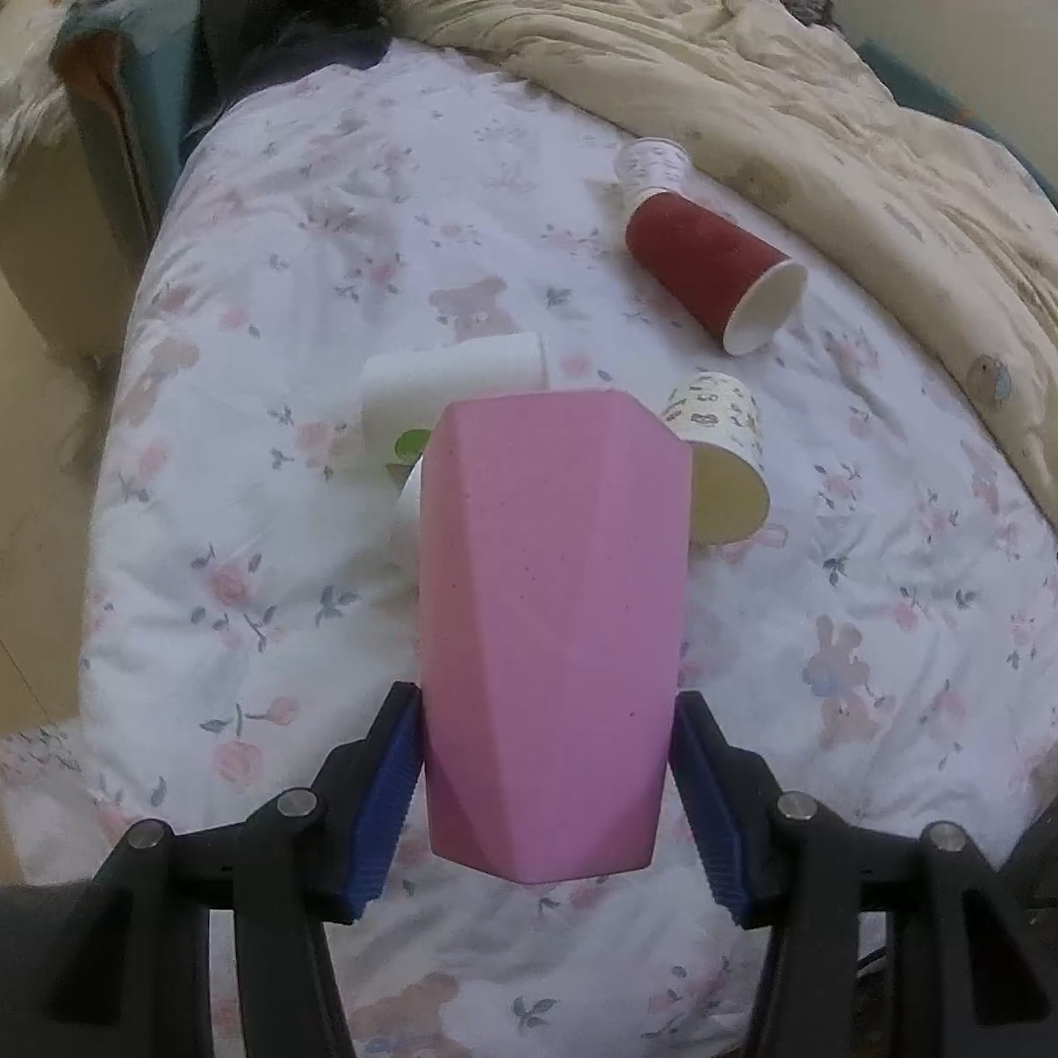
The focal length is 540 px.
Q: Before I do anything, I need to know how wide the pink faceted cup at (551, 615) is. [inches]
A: 2.1in
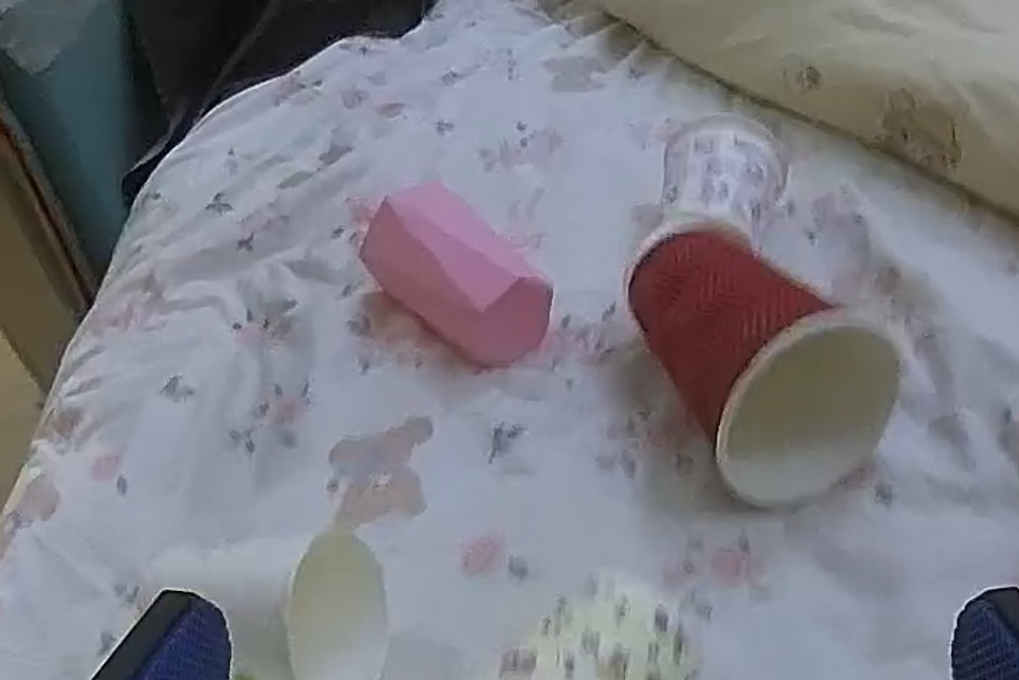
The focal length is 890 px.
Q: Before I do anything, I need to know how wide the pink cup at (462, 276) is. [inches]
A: 2.4in
